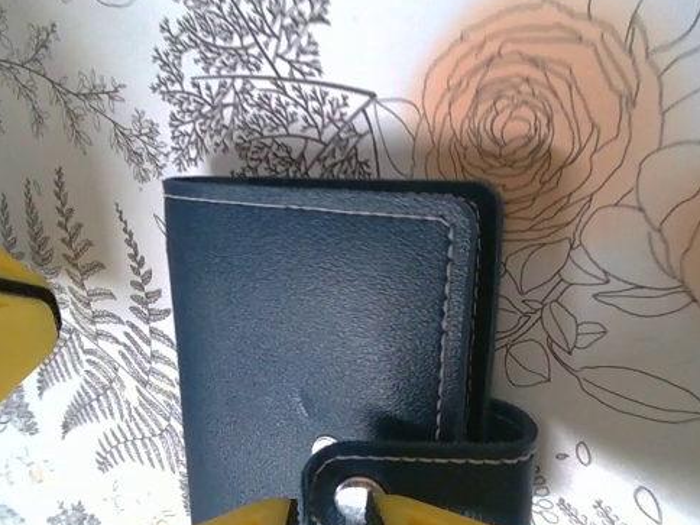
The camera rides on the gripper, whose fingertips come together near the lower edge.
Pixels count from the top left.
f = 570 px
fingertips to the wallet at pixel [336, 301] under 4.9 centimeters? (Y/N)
Y
